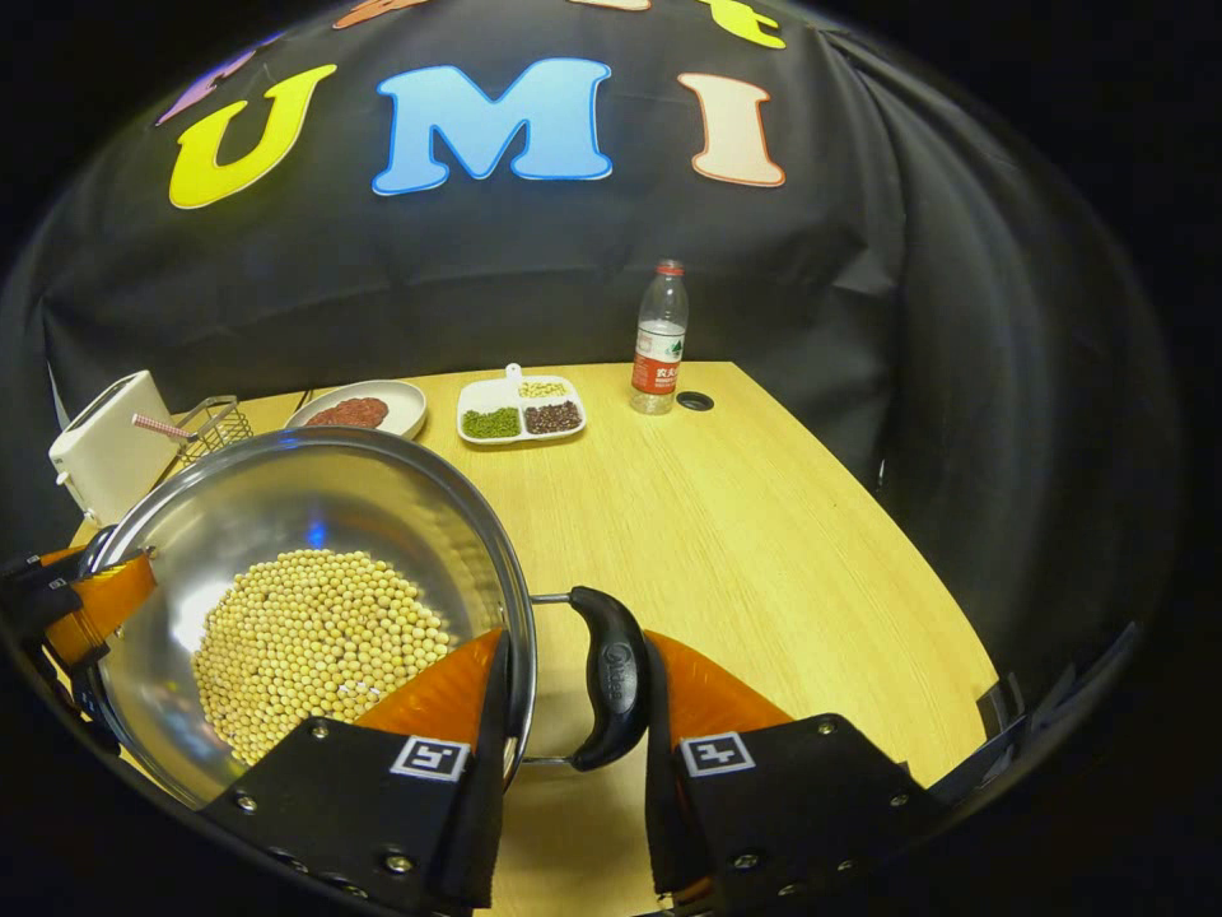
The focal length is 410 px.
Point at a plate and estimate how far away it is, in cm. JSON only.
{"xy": [486, 396], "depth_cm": 55.6}
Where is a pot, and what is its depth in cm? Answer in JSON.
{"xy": [339, 488], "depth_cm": 21.8}
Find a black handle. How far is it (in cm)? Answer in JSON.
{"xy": [616, 666], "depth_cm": 11.0}
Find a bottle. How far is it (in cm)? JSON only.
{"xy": [661, 320], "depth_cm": 46.9}
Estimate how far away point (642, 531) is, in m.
0.38
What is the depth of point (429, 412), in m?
0.55
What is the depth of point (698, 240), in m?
0.55
